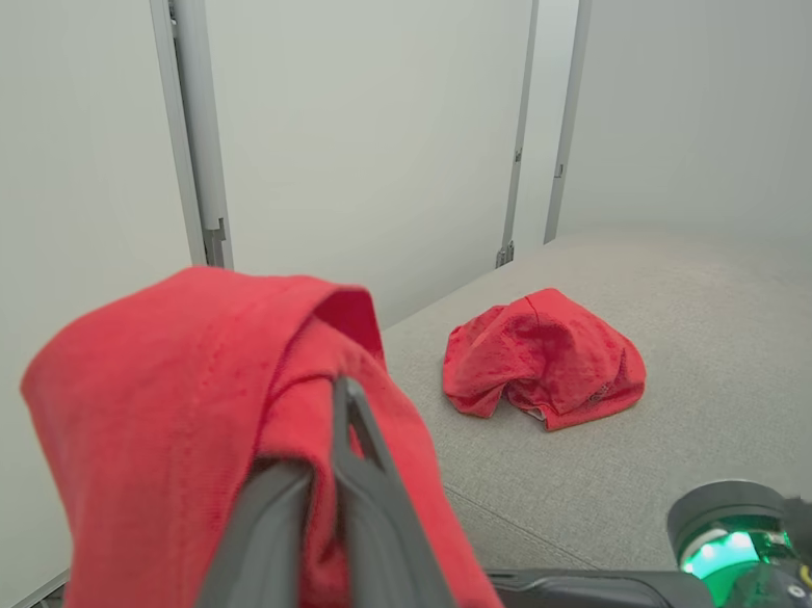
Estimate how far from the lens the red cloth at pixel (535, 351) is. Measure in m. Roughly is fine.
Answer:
0.50 m
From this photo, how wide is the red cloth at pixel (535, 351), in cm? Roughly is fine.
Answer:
13 cm
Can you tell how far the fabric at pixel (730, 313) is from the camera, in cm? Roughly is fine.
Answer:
72 cm
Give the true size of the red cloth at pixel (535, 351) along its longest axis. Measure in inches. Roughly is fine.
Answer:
7 in
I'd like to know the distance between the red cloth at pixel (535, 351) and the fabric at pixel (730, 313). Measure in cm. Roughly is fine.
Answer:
44 cm
